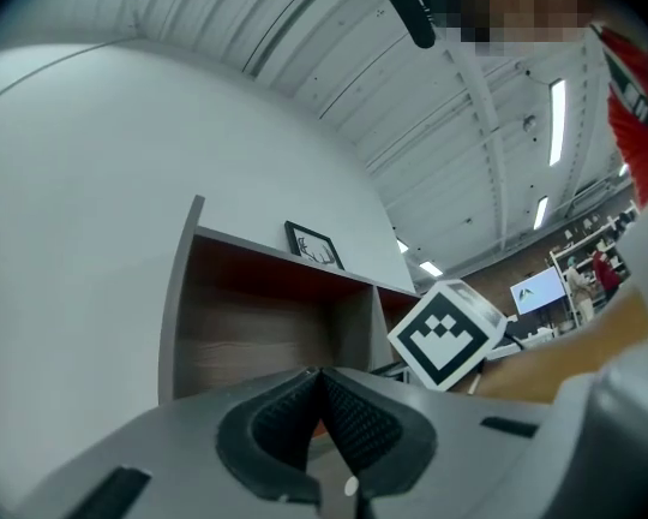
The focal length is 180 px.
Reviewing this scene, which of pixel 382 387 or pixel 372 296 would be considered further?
pixel 372 296

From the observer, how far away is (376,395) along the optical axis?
0.07 meters

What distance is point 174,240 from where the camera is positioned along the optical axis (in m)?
0.26

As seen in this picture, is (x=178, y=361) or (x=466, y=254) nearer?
(x=178, y=361)

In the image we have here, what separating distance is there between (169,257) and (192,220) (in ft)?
0.50

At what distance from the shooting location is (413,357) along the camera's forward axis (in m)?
0.12

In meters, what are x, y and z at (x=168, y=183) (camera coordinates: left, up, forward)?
(0.320, 0.167, 0.293)

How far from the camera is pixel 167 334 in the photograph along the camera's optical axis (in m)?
0.10

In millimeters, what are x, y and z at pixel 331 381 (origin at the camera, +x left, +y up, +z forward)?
(-5, -69, 90)

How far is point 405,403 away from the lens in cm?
5.5

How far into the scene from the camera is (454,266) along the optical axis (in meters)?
4.63

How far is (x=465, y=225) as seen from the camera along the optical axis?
2979 mm

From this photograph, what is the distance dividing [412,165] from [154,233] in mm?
2342

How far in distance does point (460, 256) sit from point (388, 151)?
3885 millimetres

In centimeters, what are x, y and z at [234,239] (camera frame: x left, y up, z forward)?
(9.8, 2.3, 18.6)

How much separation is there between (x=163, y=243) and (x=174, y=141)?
31.8cm

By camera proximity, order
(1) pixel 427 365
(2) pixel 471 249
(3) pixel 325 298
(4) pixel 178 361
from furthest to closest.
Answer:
(2) pixel 471 249, (3) pixel 325 298, (4) pixel 178 361, (1) pixel 427 365

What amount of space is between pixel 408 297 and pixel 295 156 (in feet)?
2.23

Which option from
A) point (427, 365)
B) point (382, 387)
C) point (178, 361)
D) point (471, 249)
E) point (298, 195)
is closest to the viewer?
point (382, 387)

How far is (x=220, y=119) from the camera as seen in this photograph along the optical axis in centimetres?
50.1

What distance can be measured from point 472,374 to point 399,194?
250.9 centimetres

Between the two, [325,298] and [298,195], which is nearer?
[325,298]

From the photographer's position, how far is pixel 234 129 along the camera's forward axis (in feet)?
1.73
